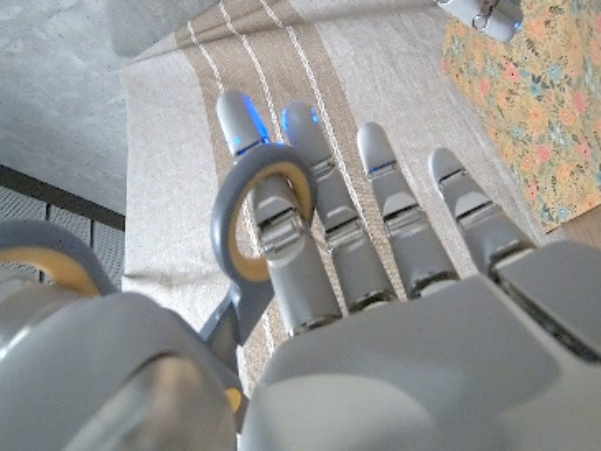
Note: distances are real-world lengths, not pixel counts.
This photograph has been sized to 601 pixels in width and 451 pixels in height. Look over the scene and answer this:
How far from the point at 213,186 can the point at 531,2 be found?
25.21 inches

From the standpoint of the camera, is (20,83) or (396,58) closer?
(396,58)

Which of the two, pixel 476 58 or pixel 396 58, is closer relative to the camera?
pixel 476 58

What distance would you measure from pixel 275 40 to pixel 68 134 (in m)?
0.905

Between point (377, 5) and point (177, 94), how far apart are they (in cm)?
54.2

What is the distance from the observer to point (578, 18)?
0.301 metres

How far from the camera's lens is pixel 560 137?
1.374 feet

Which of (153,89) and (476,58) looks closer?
(476,58)

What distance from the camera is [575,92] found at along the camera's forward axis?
1.184 feet

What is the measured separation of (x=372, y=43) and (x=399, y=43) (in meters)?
0.056

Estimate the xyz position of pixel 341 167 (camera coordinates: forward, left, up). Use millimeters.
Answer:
(701, -82, 105)

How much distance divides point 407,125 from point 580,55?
1.177 feet

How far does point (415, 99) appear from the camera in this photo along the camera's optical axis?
2.251ft

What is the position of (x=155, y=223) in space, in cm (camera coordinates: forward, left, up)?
(84.2, 31.8, 0.7)

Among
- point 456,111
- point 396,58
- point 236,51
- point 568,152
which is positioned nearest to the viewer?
point 568,152

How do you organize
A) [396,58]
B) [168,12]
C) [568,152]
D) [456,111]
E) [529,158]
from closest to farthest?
[568,152], [529,158], [456,111], [396,58], [168,12]

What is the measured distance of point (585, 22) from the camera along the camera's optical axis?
290 millimetres

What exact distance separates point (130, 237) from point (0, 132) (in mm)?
810

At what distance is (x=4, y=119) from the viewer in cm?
123.6

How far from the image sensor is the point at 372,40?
75.5cm

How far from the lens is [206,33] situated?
979 millimetres

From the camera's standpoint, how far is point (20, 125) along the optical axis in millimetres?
1274

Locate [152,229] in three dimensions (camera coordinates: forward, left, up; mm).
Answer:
(838, 323, -6)
